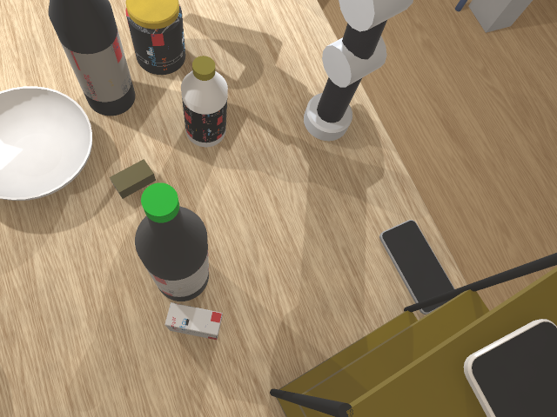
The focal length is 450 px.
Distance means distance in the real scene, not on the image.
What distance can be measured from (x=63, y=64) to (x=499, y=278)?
0.722 m

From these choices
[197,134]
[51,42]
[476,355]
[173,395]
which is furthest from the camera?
[51,42]

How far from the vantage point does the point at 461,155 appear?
1699 millimetres

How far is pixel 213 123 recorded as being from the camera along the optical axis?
2.189 ft

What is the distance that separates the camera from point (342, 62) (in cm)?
59.2

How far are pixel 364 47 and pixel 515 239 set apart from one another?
1.309 m

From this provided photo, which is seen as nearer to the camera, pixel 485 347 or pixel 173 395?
pixel 485 347

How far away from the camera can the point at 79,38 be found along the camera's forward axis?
0.559 metres

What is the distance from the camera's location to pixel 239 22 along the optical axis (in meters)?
0.828

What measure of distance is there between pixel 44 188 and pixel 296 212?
0.376 metres

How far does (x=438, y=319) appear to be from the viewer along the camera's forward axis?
0.486m

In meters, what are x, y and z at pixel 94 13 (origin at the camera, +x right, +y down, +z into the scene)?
(-0.224, -0.238, 0.545)

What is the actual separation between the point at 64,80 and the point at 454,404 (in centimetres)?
72.8

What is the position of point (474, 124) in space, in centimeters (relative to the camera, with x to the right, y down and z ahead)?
(77.0, -32.9, 175.7)

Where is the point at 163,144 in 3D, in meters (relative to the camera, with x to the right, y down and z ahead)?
(-0.185, -0.103, 0.720)

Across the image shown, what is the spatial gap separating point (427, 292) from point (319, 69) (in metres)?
0.432

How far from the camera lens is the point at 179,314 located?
0.558 m

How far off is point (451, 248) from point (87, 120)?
128.5 centimetres

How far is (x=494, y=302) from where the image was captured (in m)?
1.508

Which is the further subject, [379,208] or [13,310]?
[379,208]

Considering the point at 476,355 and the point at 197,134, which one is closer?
the point at 476,355

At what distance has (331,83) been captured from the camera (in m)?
0.658

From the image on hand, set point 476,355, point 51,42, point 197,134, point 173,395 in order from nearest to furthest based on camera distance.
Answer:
point 476,355
point 173,395
point 197,134
point 51,42
